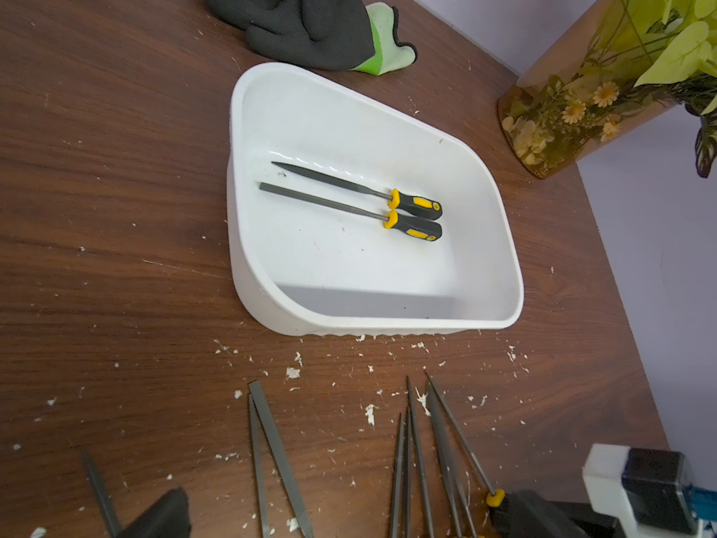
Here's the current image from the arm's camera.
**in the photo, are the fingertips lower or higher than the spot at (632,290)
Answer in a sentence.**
The fingertips are lower in the photo.

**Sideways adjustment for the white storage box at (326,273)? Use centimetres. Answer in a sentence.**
My estimate is 1.5 cm left.

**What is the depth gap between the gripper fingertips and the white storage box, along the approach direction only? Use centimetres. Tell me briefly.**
About 18.5 cm, forward only.

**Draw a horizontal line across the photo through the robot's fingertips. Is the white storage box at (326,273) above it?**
Yes.

